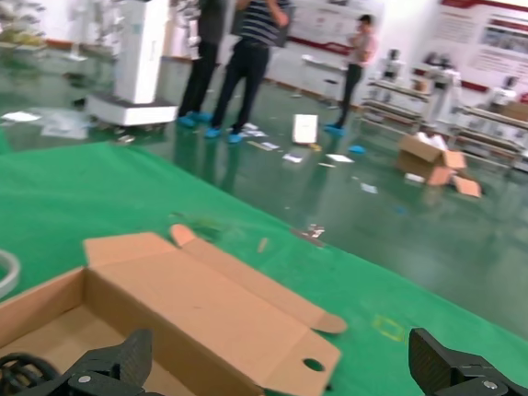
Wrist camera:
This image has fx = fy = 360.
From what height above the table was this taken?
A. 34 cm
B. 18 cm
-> A
